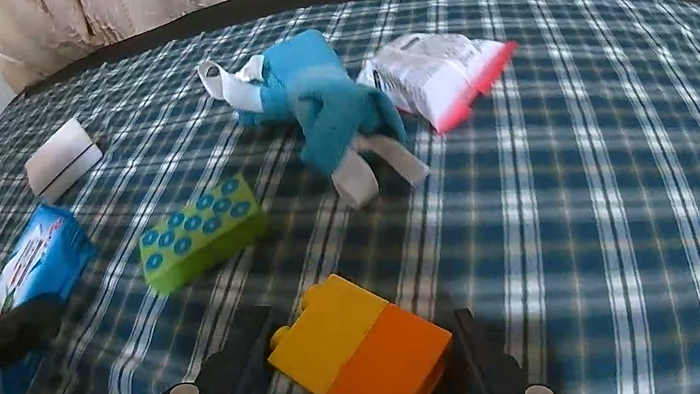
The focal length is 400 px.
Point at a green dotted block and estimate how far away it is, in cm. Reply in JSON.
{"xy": [226, 217], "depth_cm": 16.4}
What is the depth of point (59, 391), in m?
0.140
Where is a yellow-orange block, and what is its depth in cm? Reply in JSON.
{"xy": [338, 312], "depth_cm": 10.4}
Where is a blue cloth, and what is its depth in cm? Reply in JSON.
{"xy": [659, 202], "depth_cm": 13.4}
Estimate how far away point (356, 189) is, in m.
0.156
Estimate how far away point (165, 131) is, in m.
0.250
